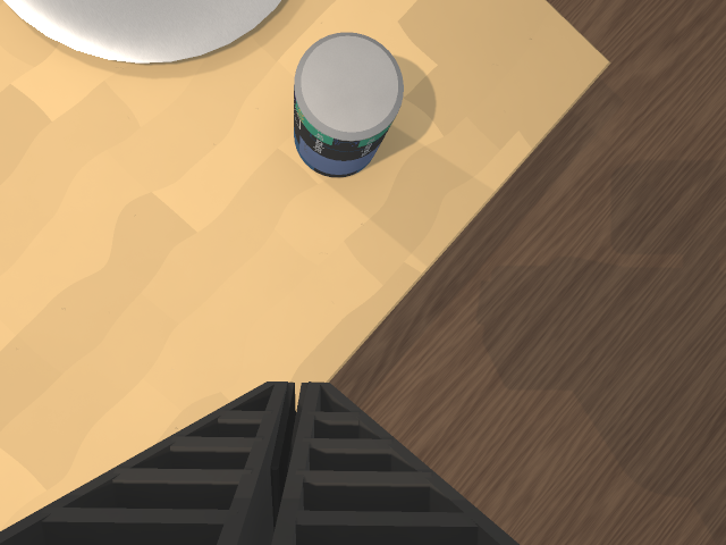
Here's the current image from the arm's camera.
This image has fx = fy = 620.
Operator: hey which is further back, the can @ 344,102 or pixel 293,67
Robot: pixel 293,67
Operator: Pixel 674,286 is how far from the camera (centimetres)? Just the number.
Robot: 138.0
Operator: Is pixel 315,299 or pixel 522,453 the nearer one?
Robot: pixel 315,299
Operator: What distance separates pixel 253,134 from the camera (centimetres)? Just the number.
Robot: 48.3
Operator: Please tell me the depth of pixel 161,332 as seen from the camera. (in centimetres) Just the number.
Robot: 46.9
